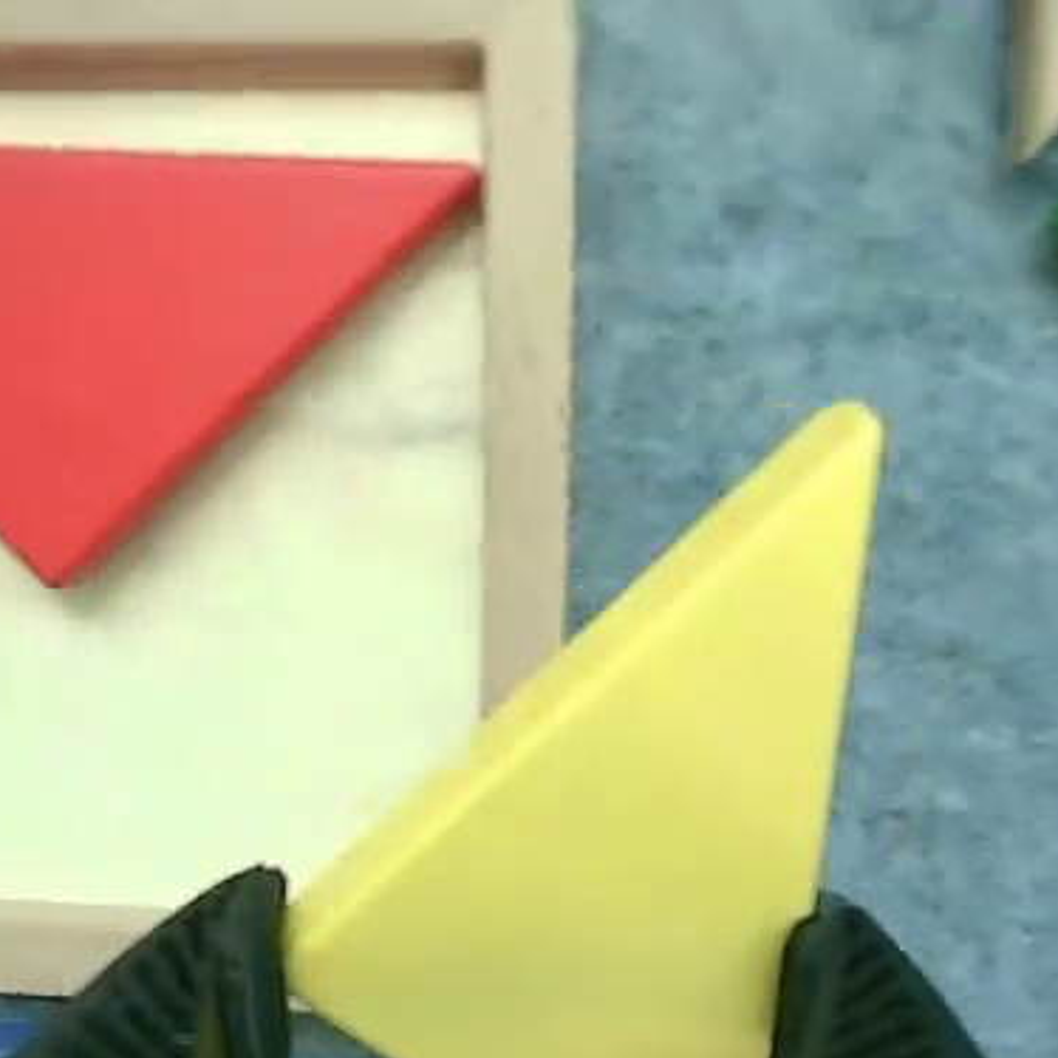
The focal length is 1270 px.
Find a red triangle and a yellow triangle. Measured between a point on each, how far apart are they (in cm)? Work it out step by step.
Red triangle: at (63, 318), depth ≈ 13.9 cm
Yellow triangle: at (553, 934), depth ≈ 11.1 cm
Gap across the image ≈ 8.0 cm
Depth gap = 13.9 − 11.1 = 2.8 cm
Distance = √(gap across the image² + depth gap²) = √(8.0² + 2.8²) = 8.5 cm
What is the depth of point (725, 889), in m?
0.11
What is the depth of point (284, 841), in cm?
15.9
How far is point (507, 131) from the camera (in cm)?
13.3
